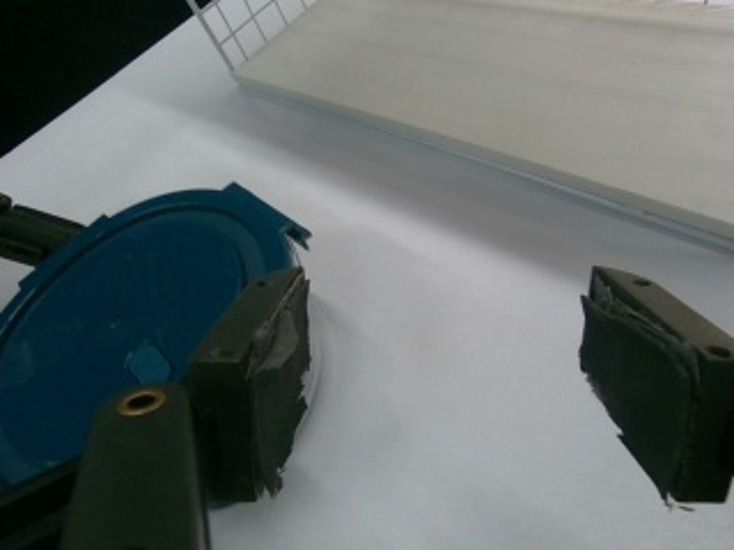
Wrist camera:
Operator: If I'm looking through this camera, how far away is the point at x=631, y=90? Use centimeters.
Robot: Maybe 25.9 centimeters.
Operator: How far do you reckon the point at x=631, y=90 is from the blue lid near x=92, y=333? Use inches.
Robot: About 11.4 inches apart.
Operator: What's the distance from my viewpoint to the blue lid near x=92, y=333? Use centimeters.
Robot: Maybe 21.3 centimeters.
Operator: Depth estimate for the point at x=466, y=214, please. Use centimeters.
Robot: It's about 26.8 centimeters away.
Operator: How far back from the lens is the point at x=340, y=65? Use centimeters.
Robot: 37.1 centimeters.
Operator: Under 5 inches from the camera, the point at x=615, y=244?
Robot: no
